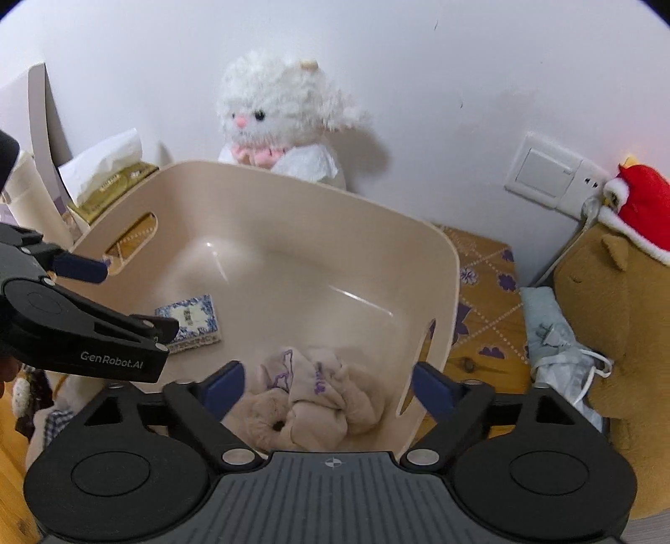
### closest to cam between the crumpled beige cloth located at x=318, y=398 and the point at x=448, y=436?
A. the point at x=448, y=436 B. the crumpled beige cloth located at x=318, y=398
A.

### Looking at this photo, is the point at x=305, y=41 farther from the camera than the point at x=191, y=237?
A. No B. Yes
A.

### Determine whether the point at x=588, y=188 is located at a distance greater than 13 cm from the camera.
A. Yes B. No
A.

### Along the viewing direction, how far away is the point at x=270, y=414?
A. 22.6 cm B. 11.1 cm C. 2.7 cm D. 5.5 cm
A.

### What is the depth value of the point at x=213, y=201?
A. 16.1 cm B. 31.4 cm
B.

